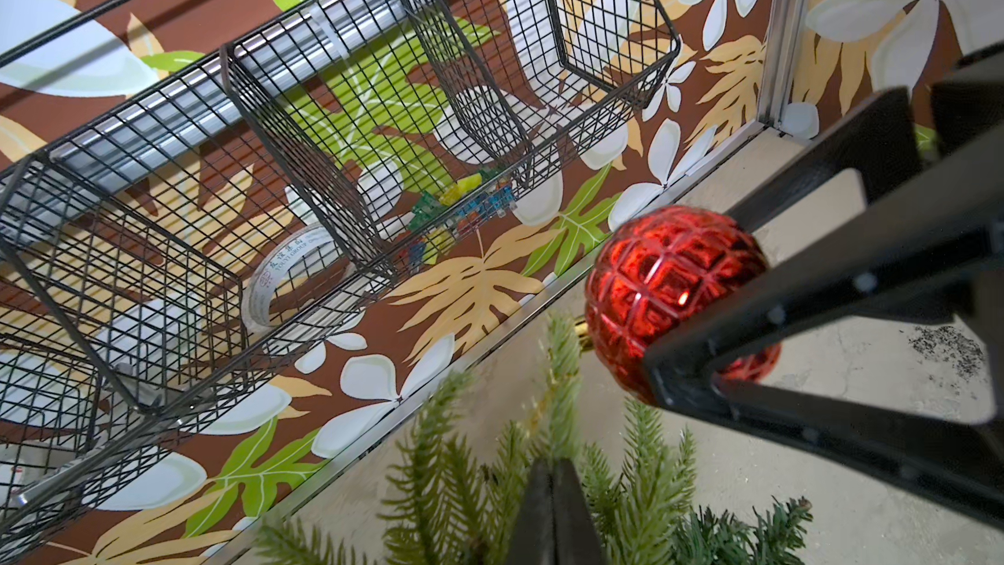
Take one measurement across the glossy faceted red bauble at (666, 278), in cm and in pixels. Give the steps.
Real size ≈ 4.8 cm
Opposite edges: (600, 358), (720, 214)
Size in the image = √((720 - 600)² + (358 - 214)²) = 187 px
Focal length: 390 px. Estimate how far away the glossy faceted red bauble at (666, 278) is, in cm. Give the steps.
Distance = focal length · real size / size in the image = 390 · 4.8 / 187 = 10.0 cm
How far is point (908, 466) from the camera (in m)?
0.07
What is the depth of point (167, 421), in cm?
19.5
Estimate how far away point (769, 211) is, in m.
0.12
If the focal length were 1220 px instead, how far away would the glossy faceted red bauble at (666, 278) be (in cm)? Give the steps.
Distance = focal length · real size / size in the image = 1220 · 4.8 / 187 = 31.3 cm
